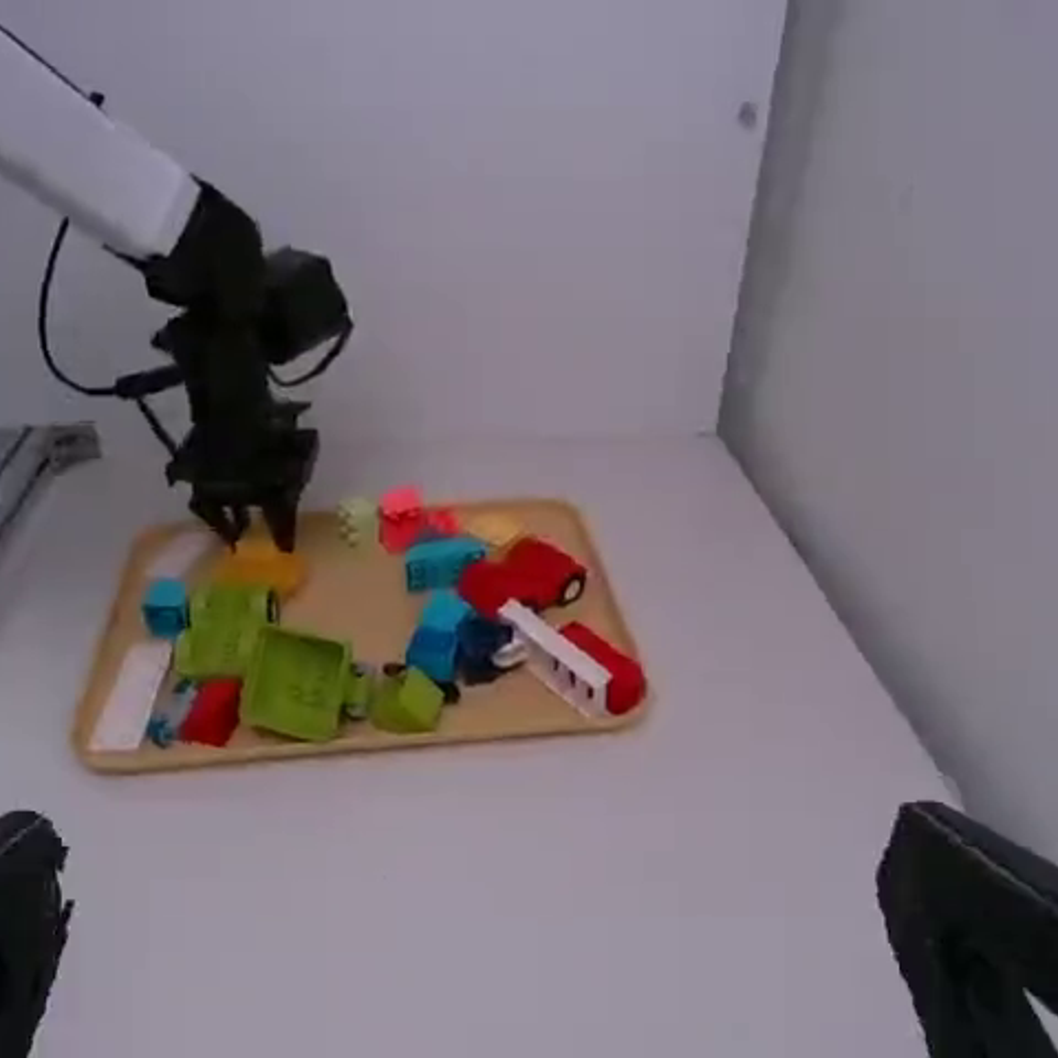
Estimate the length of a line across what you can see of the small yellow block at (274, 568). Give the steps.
Physical size: about 6.8 cm
Endpoints: (222, 555), (305, 576)
Apparent size = sqrt((305 - 222)^2 + (576 - 555)^2) = 86 px
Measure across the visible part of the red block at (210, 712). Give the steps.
Physical size: about 4.2 cm
Endpoints: (206, 744), (216, 679)
Apparent size = sqrt((216 - 206)^2 + (744 - 679)^2) = 66 px
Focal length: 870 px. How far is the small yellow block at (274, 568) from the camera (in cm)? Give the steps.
Depth = focal length * physical size / apparent size = 870 * 6.8 / 86 = 68.8 cm
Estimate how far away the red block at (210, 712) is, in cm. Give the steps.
Depth = focal length * physical size / apparent size = 870 * 4.2 / 66 = 55.4 cm
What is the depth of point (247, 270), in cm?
54.6
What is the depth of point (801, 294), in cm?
75.8
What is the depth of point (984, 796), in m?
0.538
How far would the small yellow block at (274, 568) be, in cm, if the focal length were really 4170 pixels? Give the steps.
Depth = focal length * physical size / apparent size = 4170 * 6.8 / 86 = 329.7 cm
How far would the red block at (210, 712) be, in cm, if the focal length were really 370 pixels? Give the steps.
Depth = focal length * physical size / apparent size = 370 * 4.2 / 66 = 23.5 cm
